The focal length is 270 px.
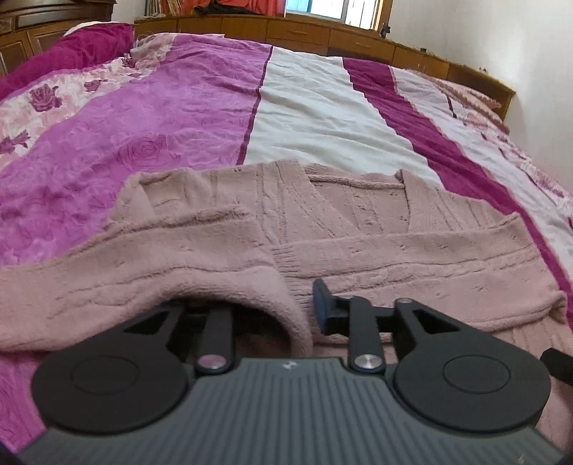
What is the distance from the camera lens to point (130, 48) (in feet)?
2.860

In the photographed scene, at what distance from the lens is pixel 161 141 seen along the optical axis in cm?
32.0

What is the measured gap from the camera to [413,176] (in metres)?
0.323

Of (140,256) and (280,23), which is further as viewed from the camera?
(280,23)

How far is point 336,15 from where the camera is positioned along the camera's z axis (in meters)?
2.137

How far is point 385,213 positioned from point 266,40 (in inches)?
85.57

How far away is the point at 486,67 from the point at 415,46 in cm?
84.9

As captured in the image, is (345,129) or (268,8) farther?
(268,8)

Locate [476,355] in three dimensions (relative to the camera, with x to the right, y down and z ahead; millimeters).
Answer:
(50, 37, 52)

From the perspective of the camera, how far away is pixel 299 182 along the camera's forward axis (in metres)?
0.284

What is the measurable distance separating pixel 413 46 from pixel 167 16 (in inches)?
98.01

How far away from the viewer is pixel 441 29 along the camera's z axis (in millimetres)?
2052

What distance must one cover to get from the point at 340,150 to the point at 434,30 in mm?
3037

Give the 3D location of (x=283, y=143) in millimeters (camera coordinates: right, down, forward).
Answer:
(-10, -107, 365)

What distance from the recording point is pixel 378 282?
0.193 metres

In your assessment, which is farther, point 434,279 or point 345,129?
point 345,129

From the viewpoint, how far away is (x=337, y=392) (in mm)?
50
